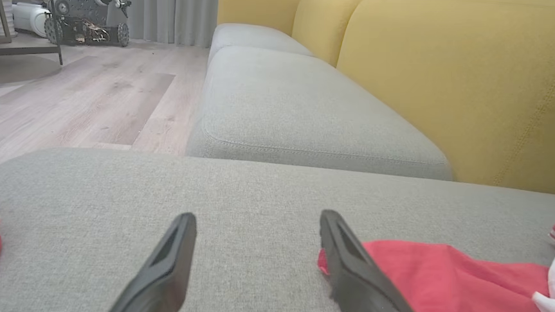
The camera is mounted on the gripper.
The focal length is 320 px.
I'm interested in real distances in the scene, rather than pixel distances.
Straight-line distance, the spot at pixel (2, 180) to the spot at pixel (191, 54): 3009 millimeters.
Measured from the camera, the spot at pixel (191, 54) is 3107 millimeters away.
The distance between the camera and the spot at pixel (536, 142) comes out to 614 millimeters.
Depth-wise, of the spot at pixel (319, 188) and the spot at pixel (81, 65), the nearer is the spot at pixel (319, 188).
The depth of the spot at pixel (51, 167) is 355 millimeters.
Judging by eye, the spot at pixel (2, 180) is 318 millimeters from the camera.
From the viewpoint of this photo, the spot at pixel (103, 95) is 1673 millimeters away.
